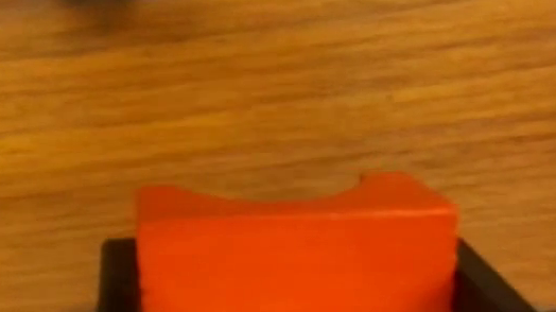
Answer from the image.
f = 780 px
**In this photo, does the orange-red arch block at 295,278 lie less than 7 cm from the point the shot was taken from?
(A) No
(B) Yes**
A

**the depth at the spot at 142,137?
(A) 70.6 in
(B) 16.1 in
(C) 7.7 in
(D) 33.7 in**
C

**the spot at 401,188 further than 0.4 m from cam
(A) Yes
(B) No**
B

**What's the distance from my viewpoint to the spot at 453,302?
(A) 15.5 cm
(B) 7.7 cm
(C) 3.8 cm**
A

